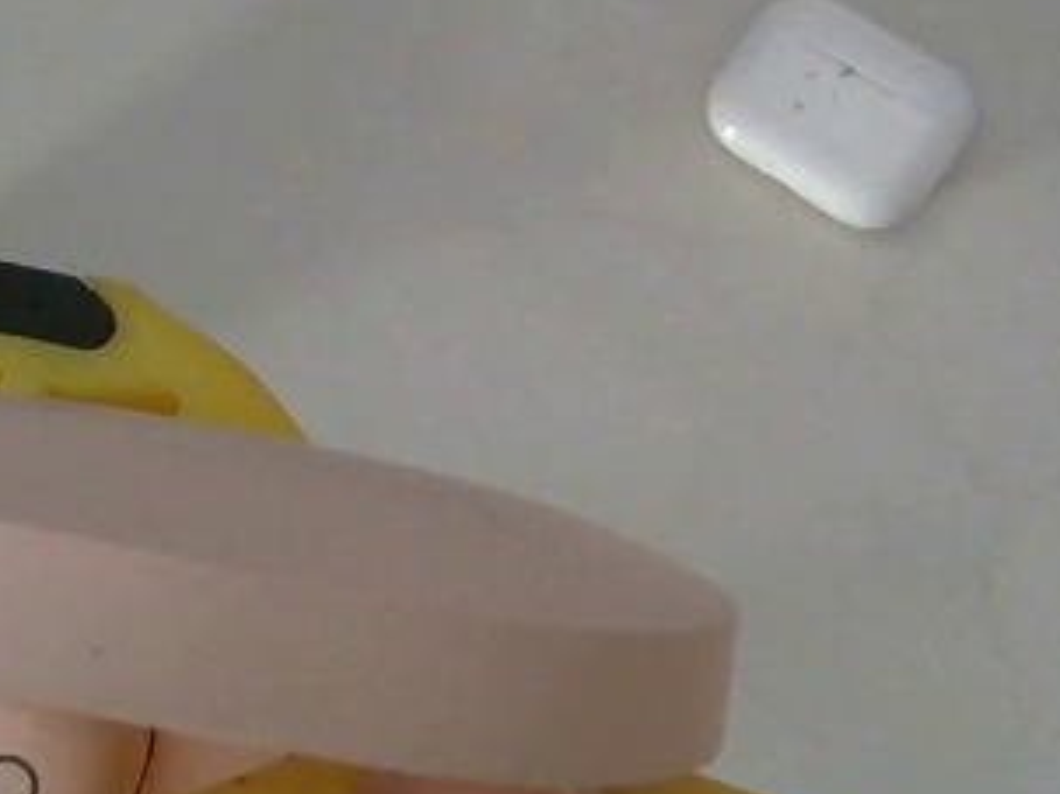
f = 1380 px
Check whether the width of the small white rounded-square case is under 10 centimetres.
yes
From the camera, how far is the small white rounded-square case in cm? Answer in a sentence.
The camera sees the small white rounded-square case at a depth of 32.3 centimetres.
